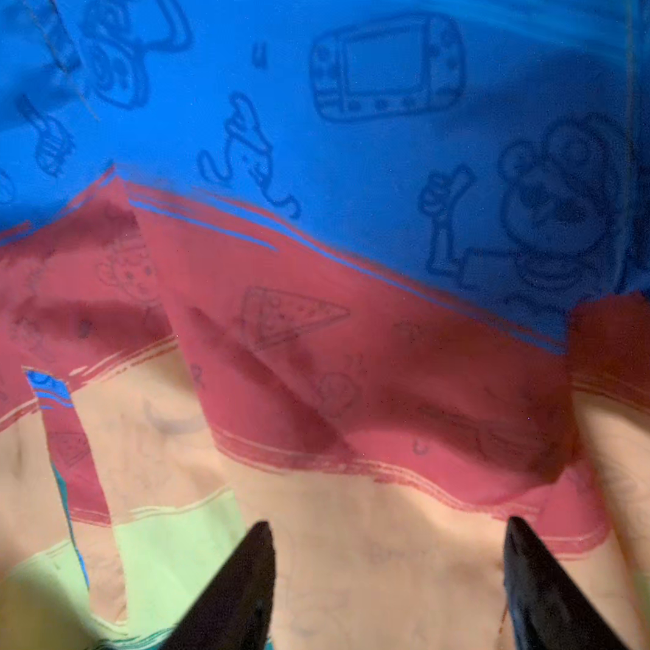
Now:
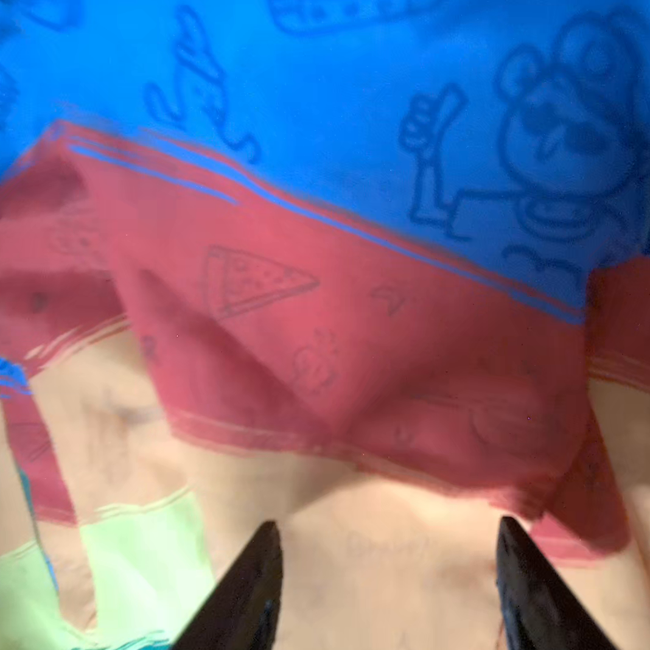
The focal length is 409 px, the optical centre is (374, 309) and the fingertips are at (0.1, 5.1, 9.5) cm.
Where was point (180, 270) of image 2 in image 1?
[223, 307]
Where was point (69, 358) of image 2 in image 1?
[113, 376]
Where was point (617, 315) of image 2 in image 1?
[596, 340]
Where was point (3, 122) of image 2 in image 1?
[57, 170]
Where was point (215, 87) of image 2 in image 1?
[262, 157]
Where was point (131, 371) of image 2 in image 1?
[171, 389]
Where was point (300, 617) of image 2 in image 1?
[327, 616]
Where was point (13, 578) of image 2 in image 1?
[47, 574]
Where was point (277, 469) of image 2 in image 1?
[305, 485]
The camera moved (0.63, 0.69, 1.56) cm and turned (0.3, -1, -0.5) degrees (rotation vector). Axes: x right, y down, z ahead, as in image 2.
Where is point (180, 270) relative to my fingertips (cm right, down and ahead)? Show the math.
Same point in image 1: (223, 307)
Lens distortion: small
Corrected for the turn = (223, 307) rotated by (-0.3, 1, 0.5) degrees = (231, 308)
Parallax in x = 231 − 180 = 51 px
Pixels from centre = 231 − 374 = -143 px
Depth = (focal length × move right − pixels from centre × move ahead) / parallax = (409 × 0.63 − (-143) × 1.56) / 51 = (257.67 − (-223.08)) / 51 = 480.75 / 51 = 9.4 cm
Right of the camera = (x − centre x) × depth / focal length = (180 − 374) × 9.4 / 409 = -4.5 cm
Down from the camera = (y − centre y) × depth / focal length = (270 − 309) × 9.4 / 409 = -0.9 cm
Offset = (right, down, depth) − fingertips = (-4.5, -0.9, 9.4) − (0.1, 5.1, 9.5) = (-4.6, -6.0, -0.1) cm
Would closing now pinch that exact spot? no
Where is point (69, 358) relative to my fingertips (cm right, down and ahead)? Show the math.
Same point in image 1: (113, 376)
Lens distortion: small
Corrected for the turn = (113, 376) rotated by (-0.3, 1, 0.5) degrees = (122, 375)
Parallax in x = 122 − 69 = 53 px
Pixels from centre = 122 − 374 = -252 px
Depth = (focal length × move right − pixels from centre × move ahead) / parallax = (409 × 0.63 − (-252) × 1.56) / 53 = (257.67 − (-393.12)) / 53 = 650.79 / 53 = 12.3 cm
Right of the camera = (x − centre x) × depth / focal length = (69 − 374) × 12.3 / 409 = -9.2 cm
Down from the camera = (y − centre y) × depth / focal length = (358 − 309) × 12.3 / 409 = 1.5 cm
Offset = (right, down, depth) − fingertips = (-9.2, 1.5, 12.3) − (0.1, 5.1, 9.5) = (-9.3, -3.6, 2.8) cm
Would closing now pinch that exact spot? no
